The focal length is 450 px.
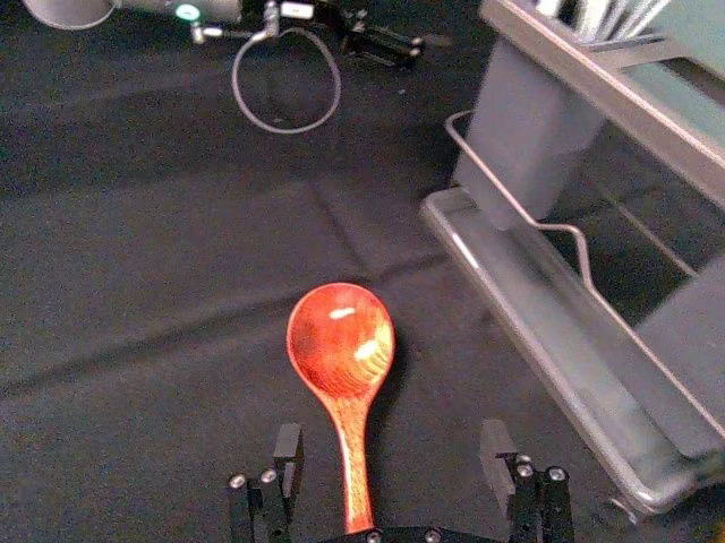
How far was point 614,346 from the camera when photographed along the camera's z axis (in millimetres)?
234

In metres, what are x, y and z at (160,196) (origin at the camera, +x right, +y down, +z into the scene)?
(-0.149, -0.057, 0.330)

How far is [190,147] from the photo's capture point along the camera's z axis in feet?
1.189

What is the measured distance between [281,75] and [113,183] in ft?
0.643

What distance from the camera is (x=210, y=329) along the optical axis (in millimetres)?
273

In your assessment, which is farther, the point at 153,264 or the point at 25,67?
the point at 25,67

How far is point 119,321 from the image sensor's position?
0.270 m

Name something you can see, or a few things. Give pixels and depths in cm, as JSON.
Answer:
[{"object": "spoon", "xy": [341, 341], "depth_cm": 26.3}]

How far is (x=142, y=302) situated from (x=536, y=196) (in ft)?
0.823

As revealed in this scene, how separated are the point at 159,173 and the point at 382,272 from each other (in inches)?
7.44

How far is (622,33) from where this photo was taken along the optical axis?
0.204 meters

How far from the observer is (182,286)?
28.8 cm

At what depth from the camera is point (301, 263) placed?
31.0 centimetres

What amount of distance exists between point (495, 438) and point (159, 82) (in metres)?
0.416

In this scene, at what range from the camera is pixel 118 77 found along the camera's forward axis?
40.4cm

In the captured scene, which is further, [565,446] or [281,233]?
[281,233]

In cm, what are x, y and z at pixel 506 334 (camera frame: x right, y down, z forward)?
(9.5, 4.1, 29.1)

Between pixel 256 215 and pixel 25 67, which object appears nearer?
pixel 256 215
